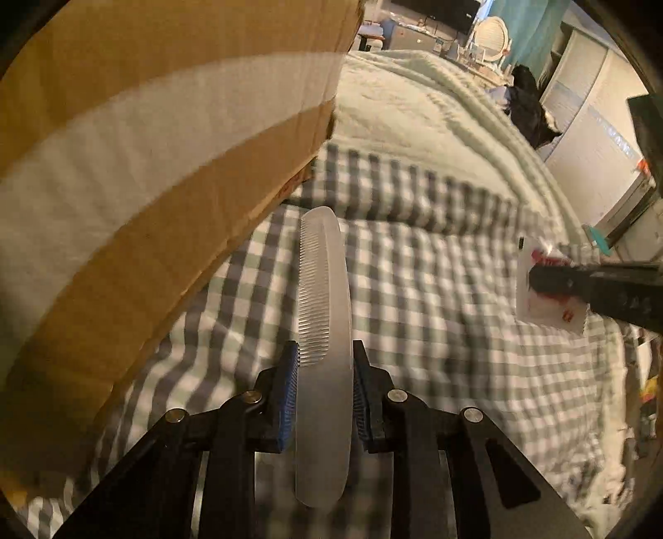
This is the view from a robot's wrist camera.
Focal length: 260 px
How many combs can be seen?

There is one comb.

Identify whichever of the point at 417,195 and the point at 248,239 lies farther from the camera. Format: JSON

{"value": "point at 417,195"}

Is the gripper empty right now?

No, the gripper is holding a pale comb between its jaws.

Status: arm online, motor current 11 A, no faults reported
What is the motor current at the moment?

11 A

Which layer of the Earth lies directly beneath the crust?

The mantle

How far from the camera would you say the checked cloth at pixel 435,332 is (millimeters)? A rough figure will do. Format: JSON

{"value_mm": 167}

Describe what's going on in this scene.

A black gripper holds a pale, translucent comb upright above a bed with a checked cloth on it. A cardboard box stands on the left, and another dark gripper on the right holds a small clear packet with red marks. Behind the bed are a round mirror, a teal curtain and pale cabinet doors.

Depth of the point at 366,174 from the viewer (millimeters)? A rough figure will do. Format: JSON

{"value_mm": 202}

